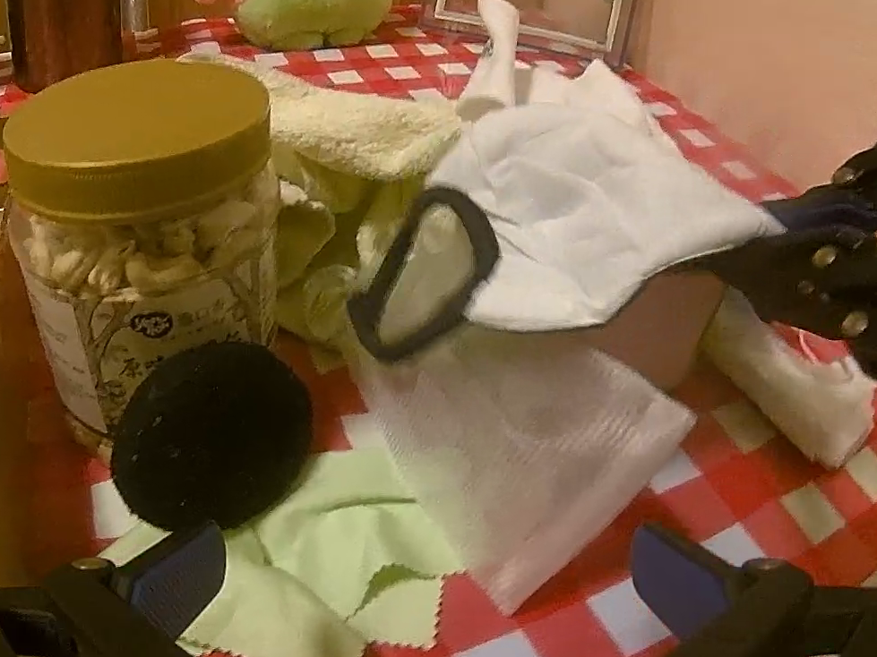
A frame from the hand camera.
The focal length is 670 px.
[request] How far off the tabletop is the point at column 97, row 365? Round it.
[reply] 6 cm
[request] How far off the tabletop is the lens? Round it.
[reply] 21 cm
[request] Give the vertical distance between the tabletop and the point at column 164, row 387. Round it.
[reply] 6 cm
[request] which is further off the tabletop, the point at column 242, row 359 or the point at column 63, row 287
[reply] the point at column 63, row 287
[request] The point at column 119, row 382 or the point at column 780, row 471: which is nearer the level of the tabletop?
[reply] the point at column 780, row 471
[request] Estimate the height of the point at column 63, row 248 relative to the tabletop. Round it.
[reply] 10 cm
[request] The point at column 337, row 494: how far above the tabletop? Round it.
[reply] 0 cm
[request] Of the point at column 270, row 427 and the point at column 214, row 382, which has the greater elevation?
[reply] the point at column 214, row 382
